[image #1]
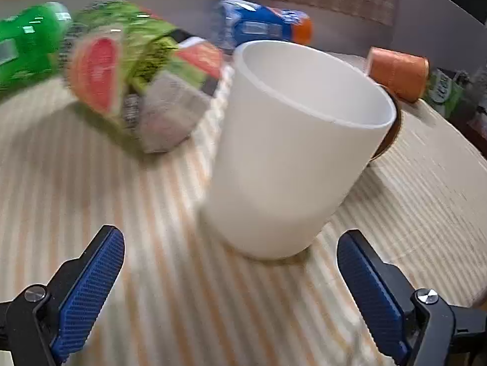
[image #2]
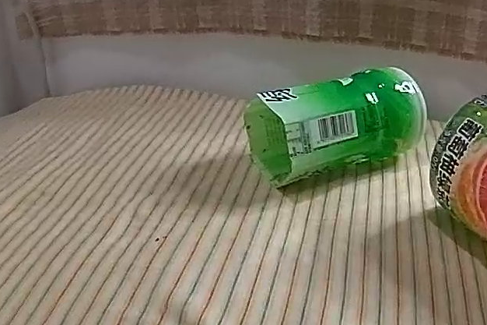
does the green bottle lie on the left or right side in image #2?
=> Right
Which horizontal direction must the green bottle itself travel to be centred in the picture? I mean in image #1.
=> Right
